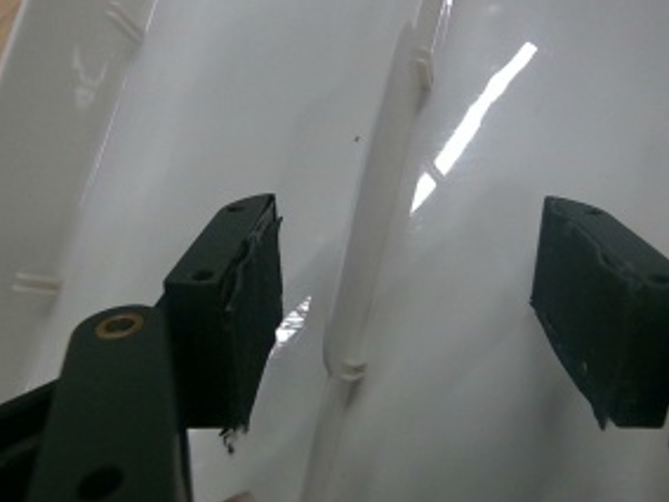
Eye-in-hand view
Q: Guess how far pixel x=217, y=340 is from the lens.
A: 0.076 m.
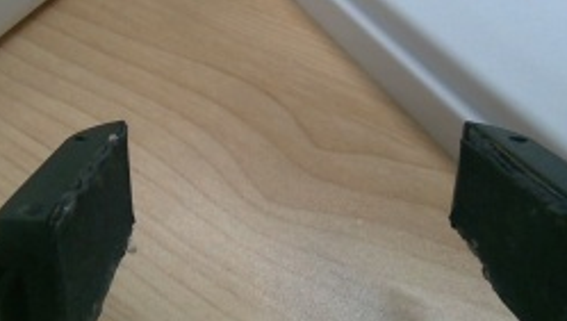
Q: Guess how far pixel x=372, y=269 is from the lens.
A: 0.140 m.
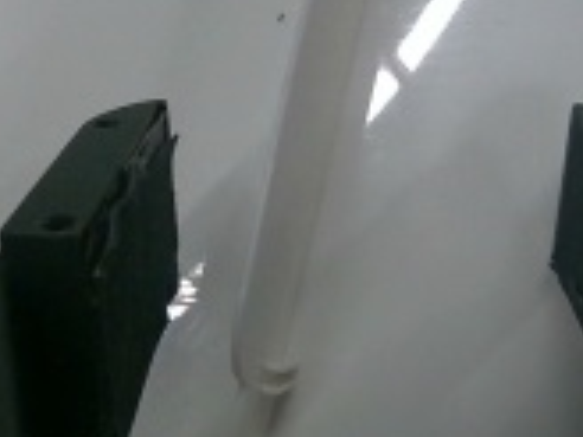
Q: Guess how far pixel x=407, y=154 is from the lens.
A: 0.122 m.
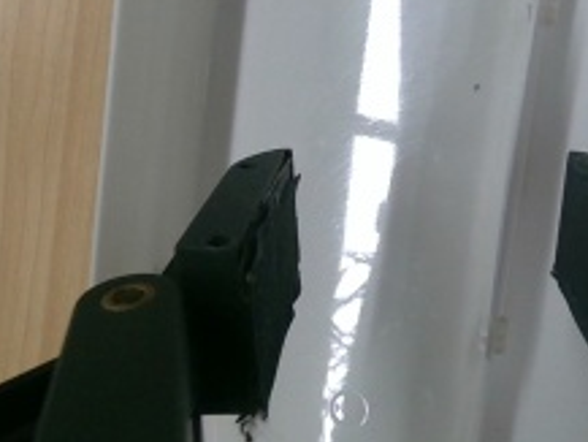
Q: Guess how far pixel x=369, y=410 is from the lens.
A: 0.143 m.
